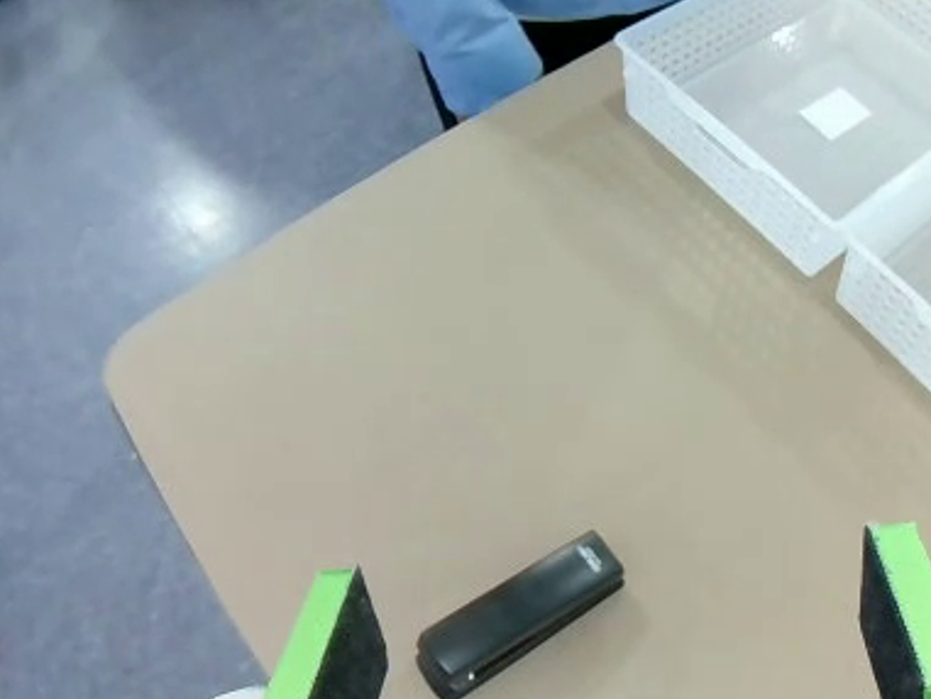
At its longest, the stapler measures roughly 4.7 in.
The camera depth at the stapler is 17.1 in.
